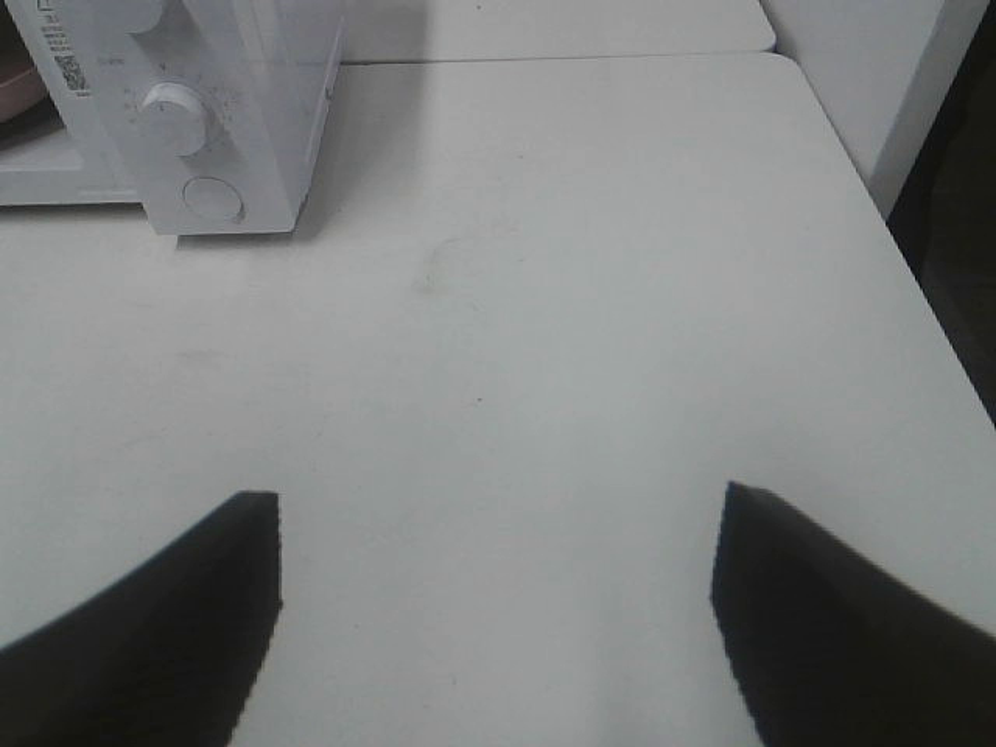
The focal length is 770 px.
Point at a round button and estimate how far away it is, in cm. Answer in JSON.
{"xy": [212, 198], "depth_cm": 49.8}
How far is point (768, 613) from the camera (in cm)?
10.2
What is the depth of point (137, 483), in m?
0.410
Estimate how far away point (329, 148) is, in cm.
61.4
